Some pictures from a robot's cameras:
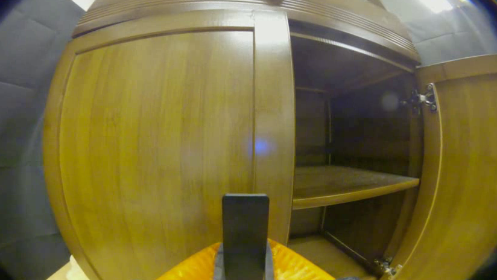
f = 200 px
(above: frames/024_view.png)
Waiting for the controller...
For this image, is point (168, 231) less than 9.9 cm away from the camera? no
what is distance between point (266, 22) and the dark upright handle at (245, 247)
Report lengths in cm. 21.5 cm
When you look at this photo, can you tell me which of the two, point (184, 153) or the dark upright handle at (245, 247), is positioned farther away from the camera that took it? point (184, 153)
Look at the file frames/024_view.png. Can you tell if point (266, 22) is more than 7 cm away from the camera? yes
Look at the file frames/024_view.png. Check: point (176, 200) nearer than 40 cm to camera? yes
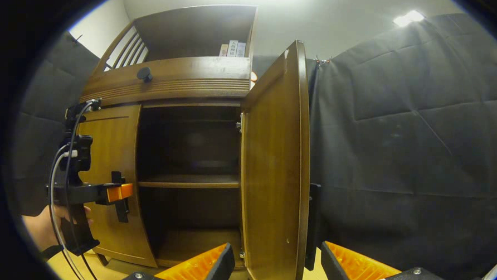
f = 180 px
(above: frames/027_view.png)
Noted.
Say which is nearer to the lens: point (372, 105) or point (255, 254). point (255, 254)
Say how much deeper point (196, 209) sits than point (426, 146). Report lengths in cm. 35.1 cm
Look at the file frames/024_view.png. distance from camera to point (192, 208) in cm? 14.8 cm
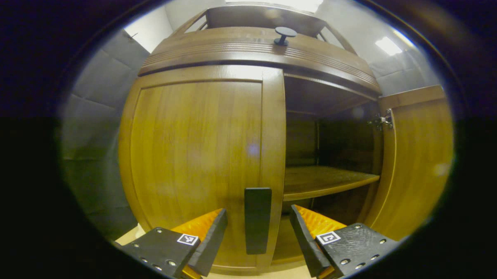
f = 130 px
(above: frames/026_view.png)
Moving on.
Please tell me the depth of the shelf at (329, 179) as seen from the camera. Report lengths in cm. 25.8 cm
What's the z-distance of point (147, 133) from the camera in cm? 15.3 cm
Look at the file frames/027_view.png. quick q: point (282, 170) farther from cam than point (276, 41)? no
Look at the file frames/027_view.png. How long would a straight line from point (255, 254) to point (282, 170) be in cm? 27.4 cm
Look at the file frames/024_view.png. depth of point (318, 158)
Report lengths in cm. 55.6 cm
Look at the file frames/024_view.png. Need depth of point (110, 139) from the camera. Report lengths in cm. 13.6 cm
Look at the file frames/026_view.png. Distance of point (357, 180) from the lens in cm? 20.5 cm
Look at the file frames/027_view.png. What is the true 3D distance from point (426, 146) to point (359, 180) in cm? 36.7 cm
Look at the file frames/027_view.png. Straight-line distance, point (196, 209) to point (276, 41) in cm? 156.6 cm
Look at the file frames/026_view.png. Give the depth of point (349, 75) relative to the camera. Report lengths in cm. 19.9 cm
